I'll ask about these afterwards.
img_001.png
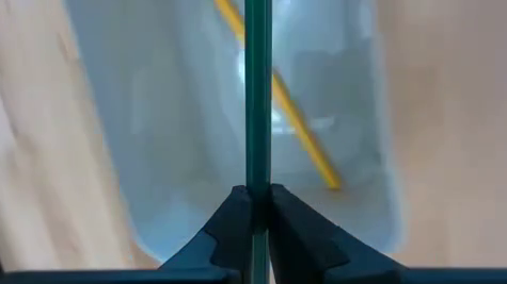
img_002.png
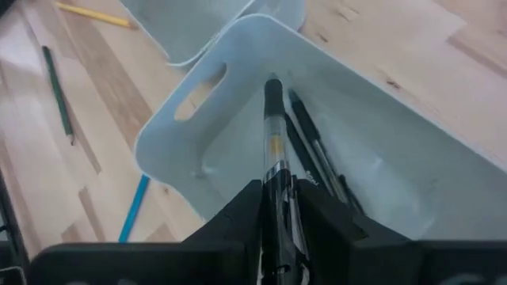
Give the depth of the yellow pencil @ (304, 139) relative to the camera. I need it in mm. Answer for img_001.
Roughly 226 mm.

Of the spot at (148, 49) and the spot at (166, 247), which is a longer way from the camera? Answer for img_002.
The spot at (148, 49).

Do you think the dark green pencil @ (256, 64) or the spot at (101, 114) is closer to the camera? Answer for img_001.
The dark green pencil @ (256, 64).

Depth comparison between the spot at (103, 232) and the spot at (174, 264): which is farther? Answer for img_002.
The spot at (103, 232).

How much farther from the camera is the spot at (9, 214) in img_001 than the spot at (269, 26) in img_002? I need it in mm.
164 mm.

